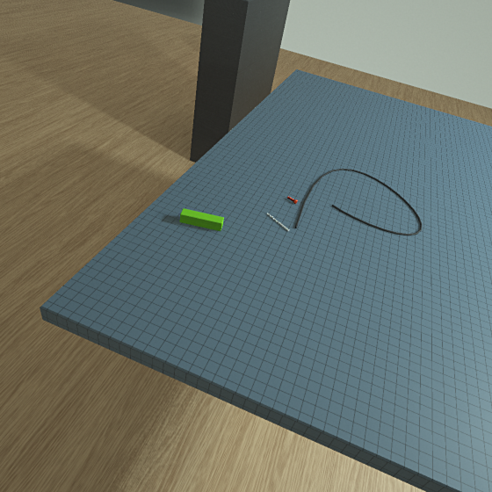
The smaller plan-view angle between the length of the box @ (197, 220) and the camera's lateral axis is 8°.
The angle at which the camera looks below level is 40°.
